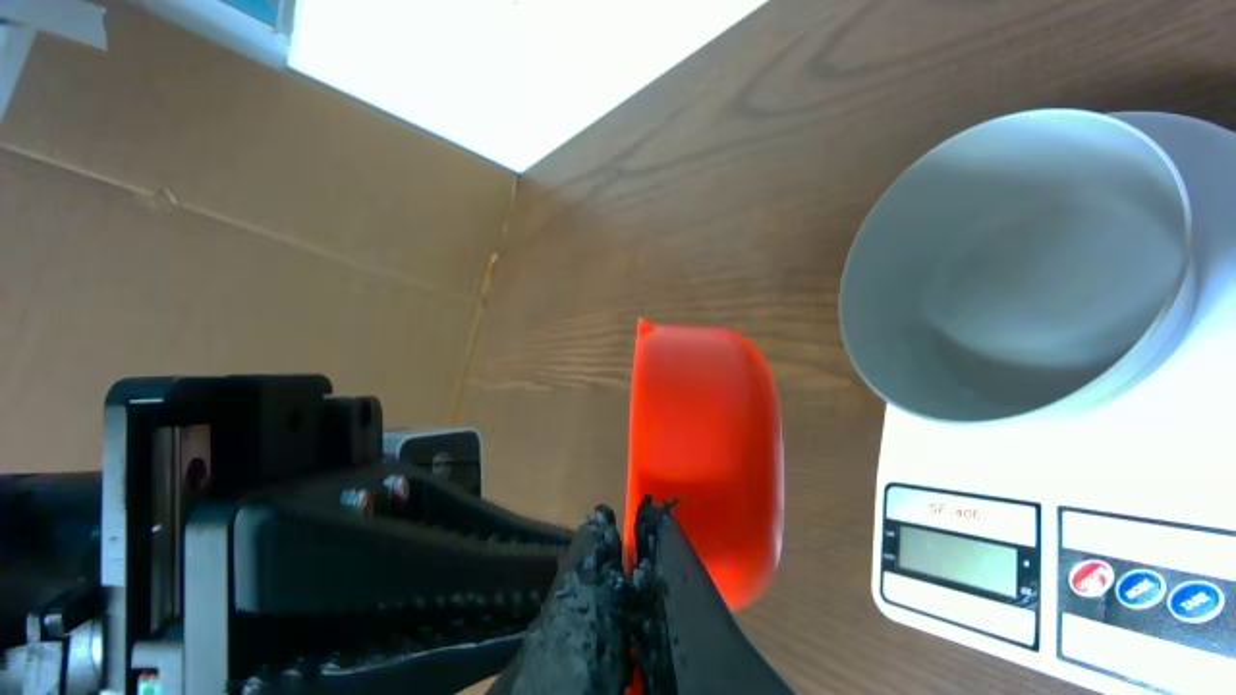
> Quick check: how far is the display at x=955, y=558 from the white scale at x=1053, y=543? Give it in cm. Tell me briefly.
About 4.0 centimetres apart.
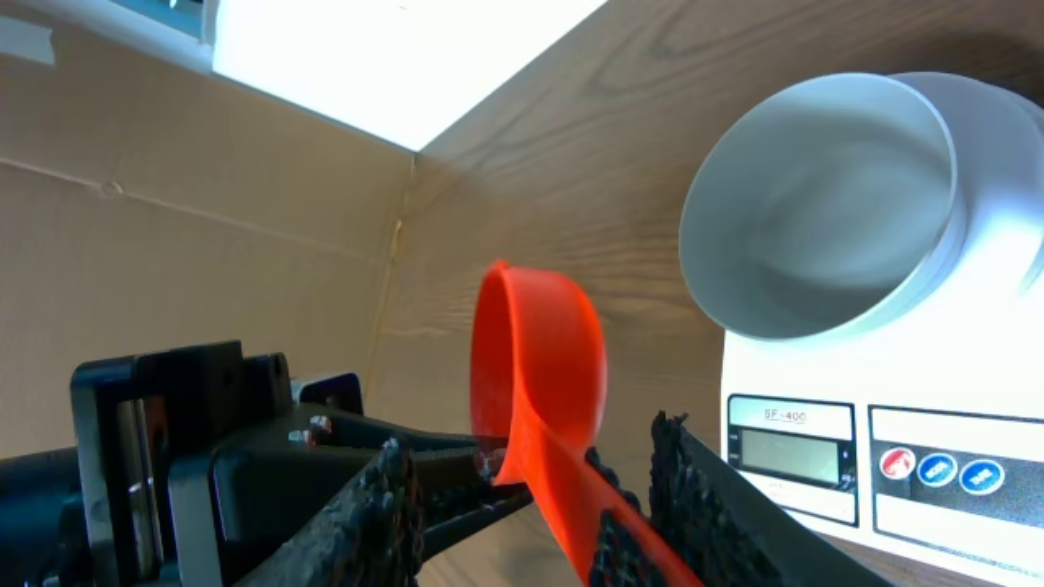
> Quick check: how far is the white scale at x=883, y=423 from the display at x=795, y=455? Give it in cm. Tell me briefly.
About 4.5 centimetres apart.
